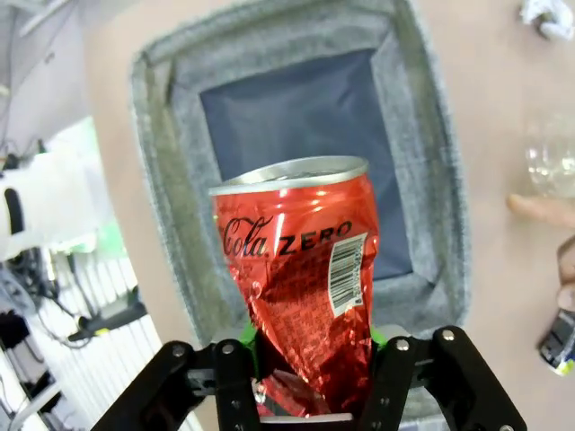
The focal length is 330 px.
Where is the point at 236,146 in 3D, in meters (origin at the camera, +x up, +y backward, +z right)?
(0.070, -0.293, -0.046)

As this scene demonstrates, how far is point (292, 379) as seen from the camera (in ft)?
0.34

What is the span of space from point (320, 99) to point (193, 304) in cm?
20.4

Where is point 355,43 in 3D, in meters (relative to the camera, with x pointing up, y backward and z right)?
(0.156, -0.252, 0.059)

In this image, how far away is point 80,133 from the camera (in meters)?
0.46

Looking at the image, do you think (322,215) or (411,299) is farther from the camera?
(411,299)

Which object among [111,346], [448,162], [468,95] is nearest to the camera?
[448,162]

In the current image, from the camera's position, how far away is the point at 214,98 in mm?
287

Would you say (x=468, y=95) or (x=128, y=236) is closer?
(x=468, y=95)

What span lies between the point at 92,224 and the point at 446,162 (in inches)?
19.65

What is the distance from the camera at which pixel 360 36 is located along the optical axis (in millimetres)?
248

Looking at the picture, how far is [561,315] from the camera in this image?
275 mm

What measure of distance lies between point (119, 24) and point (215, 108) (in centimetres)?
16.9

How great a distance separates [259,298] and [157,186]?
178 millimetres

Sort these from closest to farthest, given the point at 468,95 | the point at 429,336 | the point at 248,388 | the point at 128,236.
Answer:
1. the point at 248,388
2. the point at 429,336
3. the point at 468,95
4. the point at 128,236

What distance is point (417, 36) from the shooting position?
188 mm

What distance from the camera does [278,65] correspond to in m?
0.27

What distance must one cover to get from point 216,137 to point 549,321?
421 millimetres

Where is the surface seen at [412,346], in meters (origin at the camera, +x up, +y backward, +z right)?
(-0.040, -0.098, 0.041)

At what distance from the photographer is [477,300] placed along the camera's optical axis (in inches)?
11.51

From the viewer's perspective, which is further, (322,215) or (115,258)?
(115,258)

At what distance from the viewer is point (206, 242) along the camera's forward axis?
0.30 meters

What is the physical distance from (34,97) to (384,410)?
1.91 m
